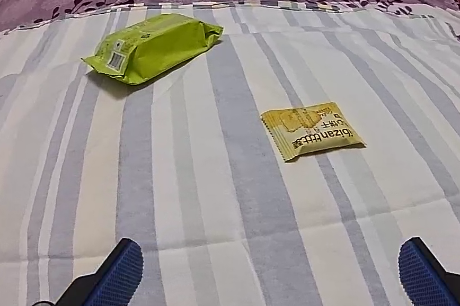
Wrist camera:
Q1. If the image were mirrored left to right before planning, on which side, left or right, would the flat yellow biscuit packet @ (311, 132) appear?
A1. left

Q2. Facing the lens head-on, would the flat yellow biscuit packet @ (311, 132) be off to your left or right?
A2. left

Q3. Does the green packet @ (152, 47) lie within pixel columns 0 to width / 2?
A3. yes

